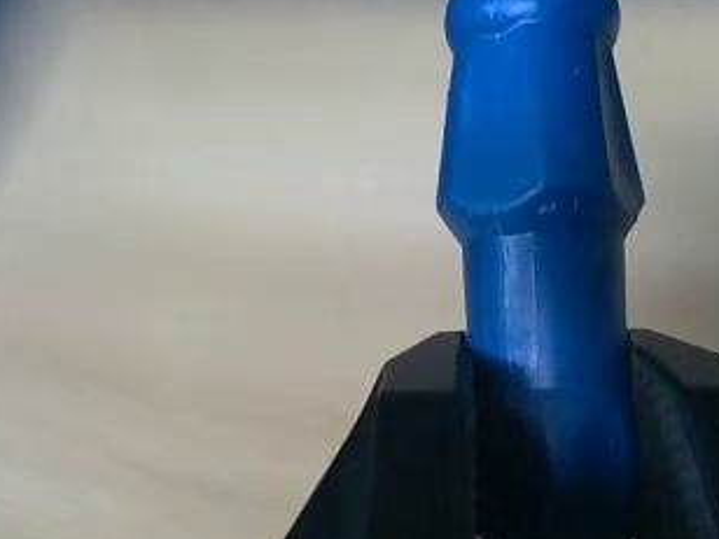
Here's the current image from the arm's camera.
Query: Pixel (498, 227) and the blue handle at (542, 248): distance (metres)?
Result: 0.005
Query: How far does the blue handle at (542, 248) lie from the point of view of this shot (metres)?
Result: 0.088
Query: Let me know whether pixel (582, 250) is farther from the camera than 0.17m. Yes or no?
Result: no
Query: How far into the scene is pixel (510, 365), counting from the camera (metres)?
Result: 0.089
